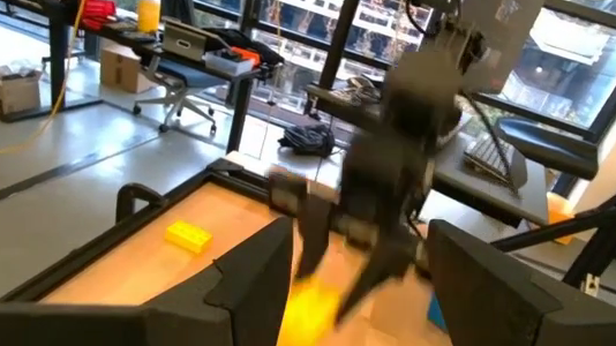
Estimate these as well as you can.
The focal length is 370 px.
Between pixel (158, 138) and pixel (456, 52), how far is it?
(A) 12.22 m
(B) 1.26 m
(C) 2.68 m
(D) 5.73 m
C
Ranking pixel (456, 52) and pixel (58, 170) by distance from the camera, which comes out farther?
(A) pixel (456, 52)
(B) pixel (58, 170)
B
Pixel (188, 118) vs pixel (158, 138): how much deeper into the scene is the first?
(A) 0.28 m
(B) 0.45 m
B
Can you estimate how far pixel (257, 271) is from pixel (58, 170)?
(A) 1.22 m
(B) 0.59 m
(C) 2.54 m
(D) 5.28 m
C
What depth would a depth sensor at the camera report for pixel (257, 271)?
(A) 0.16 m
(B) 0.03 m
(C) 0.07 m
C
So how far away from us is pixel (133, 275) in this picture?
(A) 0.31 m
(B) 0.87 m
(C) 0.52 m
C
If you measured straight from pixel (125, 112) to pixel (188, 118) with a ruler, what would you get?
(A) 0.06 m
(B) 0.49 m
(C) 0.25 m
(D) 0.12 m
B
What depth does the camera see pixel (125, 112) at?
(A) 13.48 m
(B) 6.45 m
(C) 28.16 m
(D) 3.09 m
D
